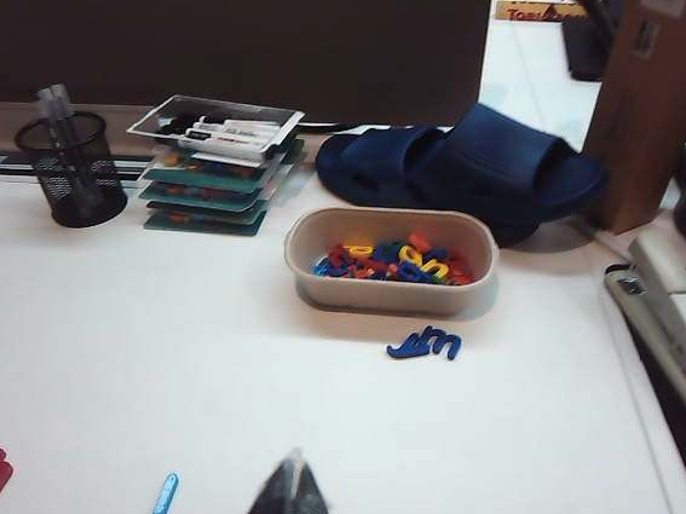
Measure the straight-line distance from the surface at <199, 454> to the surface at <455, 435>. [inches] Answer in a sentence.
The estimated distance from the surface at <455, 435> to the surface at <199, 454> is 7.4 in.
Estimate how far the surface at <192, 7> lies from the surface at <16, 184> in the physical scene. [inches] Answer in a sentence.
The direct distance between the surface at <16, 184> and the surface at <192, 7> works out to 12.3 in.
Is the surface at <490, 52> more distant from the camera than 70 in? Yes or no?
no
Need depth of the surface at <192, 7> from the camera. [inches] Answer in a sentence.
From where the picture was taken, the surface at <192, 7> is about 26.8 in away.
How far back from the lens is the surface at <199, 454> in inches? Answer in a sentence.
The surface at <199, 454> lies at roughly 15.7 in from the camera.
